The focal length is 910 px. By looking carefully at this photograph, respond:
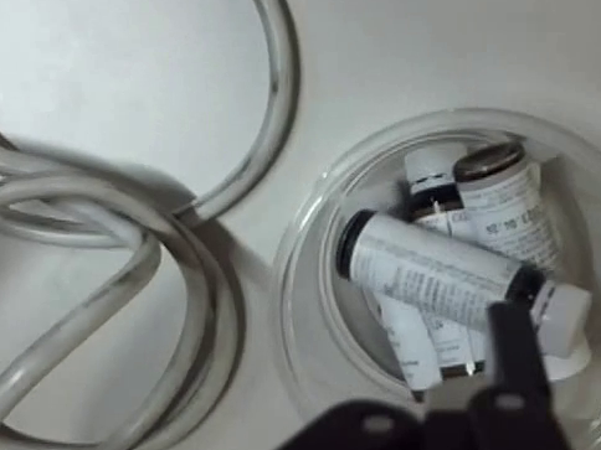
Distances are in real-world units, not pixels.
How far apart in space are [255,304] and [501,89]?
0.389 feet

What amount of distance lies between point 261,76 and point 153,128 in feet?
0.14

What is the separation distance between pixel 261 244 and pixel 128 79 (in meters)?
0.07

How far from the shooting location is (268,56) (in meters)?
0.32

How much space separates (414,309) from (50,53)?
0.505ft

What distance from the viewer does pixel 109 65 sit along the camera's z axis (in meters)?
0.33

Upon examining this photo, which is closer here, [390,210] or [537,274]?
[537,274]

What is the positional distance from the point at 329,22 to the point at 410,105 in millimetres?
40

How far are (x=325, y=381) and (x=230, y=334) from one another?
1.58 inches

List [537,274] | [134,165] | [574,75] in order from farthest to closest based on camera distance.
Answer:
[134,165] → [574,75] → [537,274]

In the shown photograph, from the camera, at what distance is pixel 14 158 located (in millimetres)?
313

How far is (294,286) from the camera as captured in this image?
338 mm

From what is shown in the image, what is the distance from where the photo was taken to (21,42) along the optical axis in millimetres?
333

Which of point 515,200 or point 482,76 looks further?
point 482,76

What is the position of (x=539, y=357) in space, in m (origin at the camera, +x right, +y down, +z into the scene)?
(0.038, 0.021, 0.140)

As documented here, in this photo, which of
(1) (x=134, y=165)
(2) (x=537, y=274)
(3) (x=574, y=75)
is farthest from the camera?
(1) (x=134, y=165)

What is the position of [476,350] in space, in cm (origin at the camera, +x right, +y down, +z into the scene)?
(5.7, 4.1, 28.9)

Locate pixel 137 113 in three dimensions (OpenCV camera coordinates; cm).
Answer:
(-5.6, -3.9, 33.3)

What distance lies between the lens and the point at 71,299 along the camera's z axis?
0.35 m

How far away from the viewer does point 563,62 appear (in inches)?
12.40

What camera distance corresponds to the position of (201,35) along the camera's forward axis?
326 mm

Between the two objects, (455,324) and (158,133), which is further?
(158,133)

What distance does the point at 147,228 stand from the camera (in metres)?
0.31
